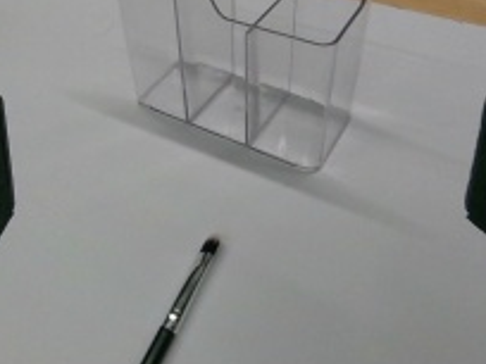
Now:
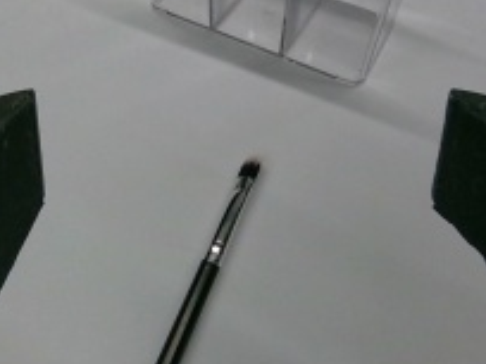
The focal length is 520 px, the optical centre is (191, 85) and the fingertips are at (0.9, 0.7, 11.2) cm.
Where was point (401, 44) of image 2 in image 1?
[356, 135]
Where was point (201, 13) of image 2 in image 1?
[179, 108]
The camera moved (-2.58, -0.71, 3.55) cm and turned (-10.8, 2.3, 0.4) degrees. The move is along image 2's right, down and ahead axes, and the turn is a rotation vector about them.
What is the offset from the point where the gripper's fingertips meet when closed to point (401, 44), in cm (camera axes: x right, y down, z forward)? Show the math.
Match in image 1: (356, 135)
Lens distortion: small
Corrected for the turn = (356, 135) rotated by (10.8, -2.3, -0.4) degrees = (333, 36)
Shift in x = 333 − 401 = -68 px
Pixels from centre = 333 − 191 = 142 px
Depth = (focal length × move right − pixels from centre × move ahead) ÷ shift = (520 × (-2.58) − 142 × 3.55) ÷ (-68) = (-1341.6 − 504.1) ÷ (-68) = -1845.7 ÷ (-68) = 27.1 cm
Right of the camera = (x − centre x) × depth ÷ focal length = (401 − 191) × 27.1 ÷ 520 = 10.9 cm
Down from the camera = (y − centre y) × depth ÷ focal length = (44 − 85) × 27.1 ÷ 520 = -2.1 cm
From the fingertips = (right, down, depth) − fingertips = (10.9, -2.1, 27.1) − (0.9, 0.7, 11.2) = (10.0, -2.8, 15.9) cm
Is that point where the fingertips would close? no
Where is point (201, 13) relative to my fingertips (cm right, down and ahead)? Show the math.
Match in image 1: (179, 108)
Lens distortion: small
Corrected for the turn = (179, 108) rotated by (10.8, -2.3, -0.4) degrees = (158, 10)
Shift in x = 158 − 201 = -43 px
Pixels from centre = 158 − 191 = -33 px
Depth = (focal length × move right − pixels from centre × move ahead) ÷ shift = (520 × (-2.58) − (-33) × 3.55) ÷ (-43) = (-1341.6 − (-117.15)) ÷ (-43) = -1224.45 ÷ (-43) = 28.5 cm
Right of the camera = (x − centre x) × depth ÷ focal length = (201 − 191) × 28.5 ÷ 520 = 0.5 cm
Down from the camera = (y − centre y) × depth ÷ focal length = (13 − 85) × 28.5 ÷ 520 = -3.9 cm
From the fingertips = (right, down, depth) − fingertips = (0.5, -3.9, 28.5) − (0.9, 0.7, 11.2) = (-0.4, -4.6, 17.3) cm
Is that point where the fingertips would close? no
